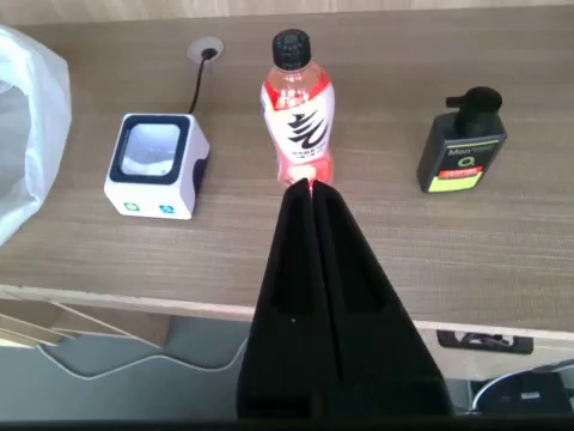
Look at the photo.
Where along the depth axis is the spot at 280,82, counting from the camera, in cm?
Maybe 37.4cm.
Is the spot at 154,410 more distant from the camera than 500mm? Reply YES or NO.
YES
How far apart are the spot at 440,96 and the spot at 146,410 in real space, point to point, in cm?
Approximately 102.6cm.
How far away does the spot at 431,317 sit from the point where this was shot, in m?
Roughly 0.431m from the viewpoint.
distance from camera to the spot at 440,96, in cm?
Approximately 58.1cm.
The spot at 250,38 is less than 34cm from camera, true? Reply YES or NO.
NO
